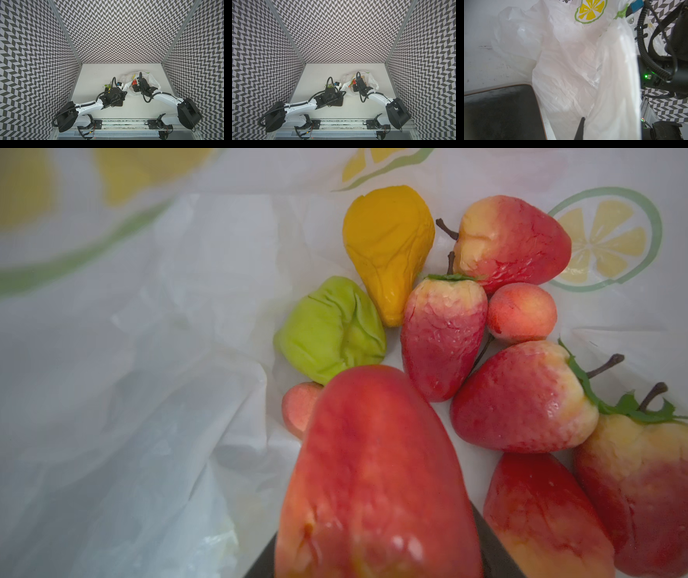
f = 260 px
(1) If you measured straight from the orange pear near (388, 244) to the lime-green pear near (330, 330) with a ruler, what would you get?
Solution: 63 mm
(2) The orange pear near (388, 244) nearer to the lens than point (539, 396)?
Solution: no
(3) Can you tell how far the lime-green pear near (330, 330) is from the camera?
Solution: 153 mm
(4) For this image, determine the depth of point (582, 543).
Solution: 113 mm
